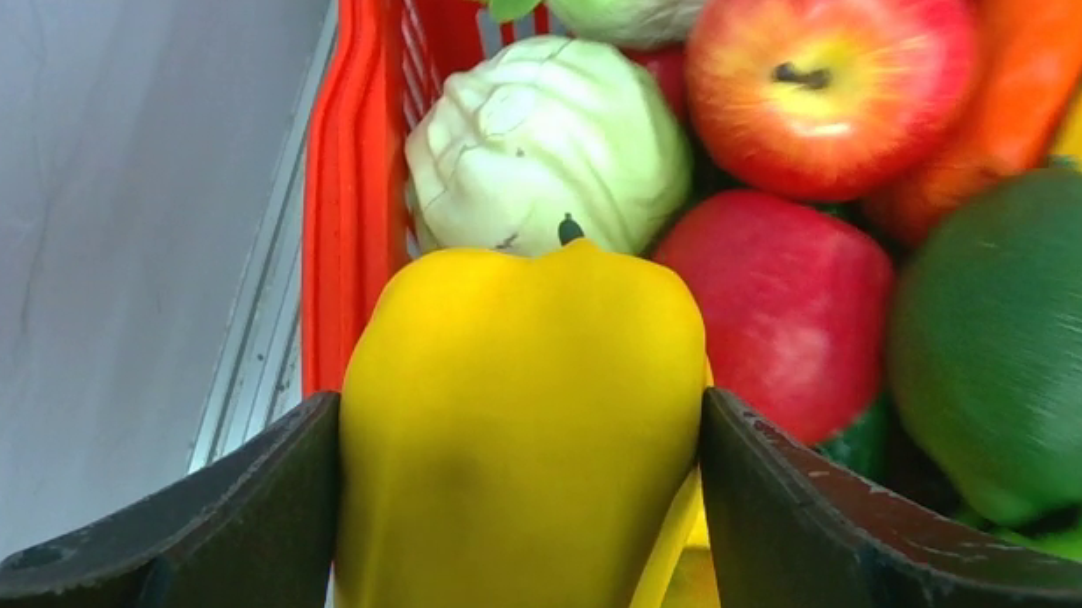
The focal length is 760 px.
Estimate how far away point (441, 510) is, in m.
0.121
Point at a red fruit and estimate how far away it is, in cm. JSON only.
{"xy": [786, 272], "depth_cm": 20.3}
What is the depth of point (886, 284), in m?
0.207
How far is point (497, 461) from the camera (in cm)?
12.1
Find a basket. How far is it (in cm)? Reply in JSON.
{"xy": [419, 35], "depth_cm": 28.2}
